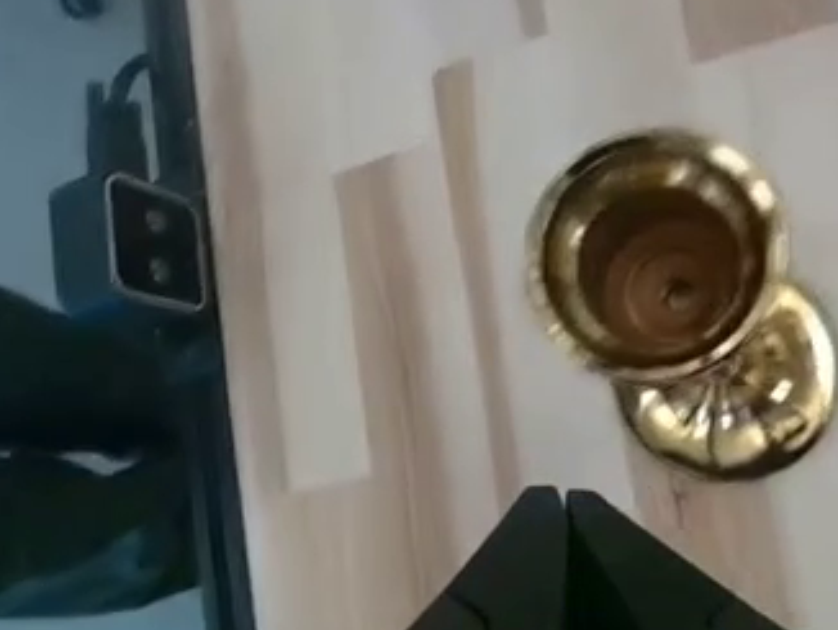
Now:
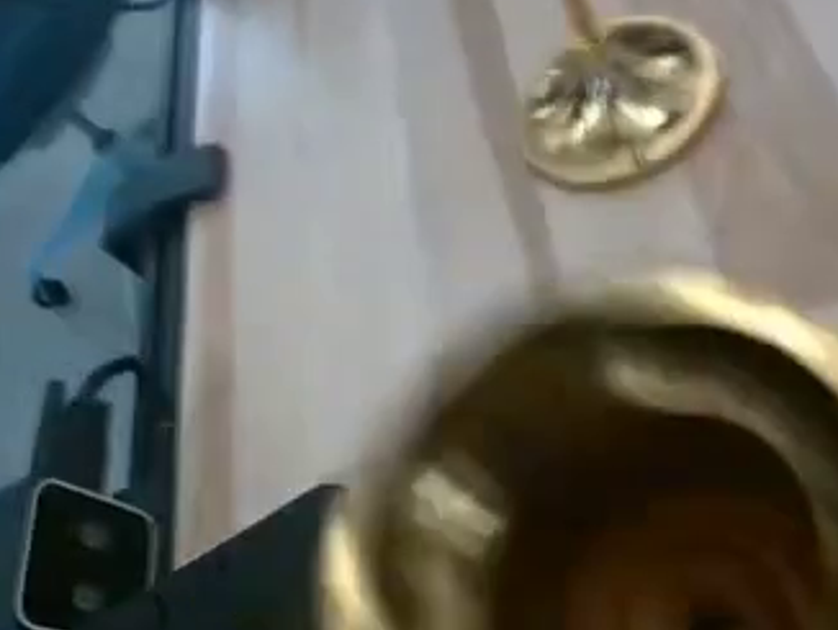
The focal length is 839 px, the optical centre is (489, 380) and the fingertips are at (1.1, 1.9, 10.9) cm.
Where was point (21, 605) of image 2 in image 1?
[117, 276]
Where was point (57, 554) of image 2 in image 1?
[133, 235]
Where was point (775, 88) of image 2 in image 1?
out of view
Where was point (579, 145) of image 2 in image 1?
out of view
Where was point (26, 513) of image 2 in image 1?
[104, 202]
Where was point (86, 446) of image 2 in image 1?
[130, 143]
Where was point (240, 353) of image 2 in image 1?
[250, 57]
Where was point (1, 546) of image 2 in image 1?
[88, 229]
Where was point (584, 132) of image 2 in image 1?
out of view
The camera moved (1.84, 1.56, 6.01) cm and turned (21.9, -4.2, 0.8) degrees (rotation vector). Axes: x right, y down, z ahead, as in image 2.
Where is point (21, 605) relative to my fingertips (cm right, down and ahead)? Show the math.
In image 1: (117, 276)
Lens distortion: small
With the camera's turn undone = (117, 276) rotated by (-21.9, 4.2, -0.8) degrees = (181, 605)
Shift in x = 181 - 21 = 160 px
Pixels from centre = 181 - 489 = -308 px
Depth = (focal length * move right - pixels from centre * move ahead) / shift = (839 * 1.84 - (-308) * 6.01) / 160 = (1543.76 - (-1851.08)) / 160 = 3394.84 / 160 = 21.2 cm
Right of the camera = (x - centre x) * depth / focal length = (21 - 489) * 21.2 / 839 = -11.8 cm
Down from the camera = (y - centre y) * depth / focal length = (605 - 380) * 21.2 / 839 = 5.7 cm
Offset = (right, down, depth) - fingertips = (-11.8, 5.7, 21.2) - (1.1, 1.9, 10.9) = (-12.9, 3.8, 10.3) cm
Between the fingers? no
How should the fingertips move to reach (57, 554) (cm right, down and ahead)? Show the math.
In image 1: (133, 235)
Lens distortion: small
With the camera's turn undone = (133, 235) rotated by (-21.9, 4.2, -0.8) degrees = (202, 564)
Shift in x = 202 - 57 = 145 px
Pixels from centre = 202 - 489 = -287 px
Depth = (focal length * move right - pixels from centre * move ahead) / shift = (839 * 1.84 - (-287) * 6.01) / 145 = (1543.76 - (-1724.87)) / 145 = 3268.63 / 145 = 22.5 cm
Right of the camera = (x - centre x) * depth / focal length = (57 - 489) * 22.5 / 839 = -11.6 cm
Down from the camera = (y - centre y) * depth / focal length = (554 - 380) * 22.5 / 839 = 4.7 cm
Offset = (right, down, depth) - fingertips = (-11.6, 4.7, 22.5) - (1.1, 1.9, 10.9) = (-12.7, 2.8, 11.6) cm
Between the fingers? no
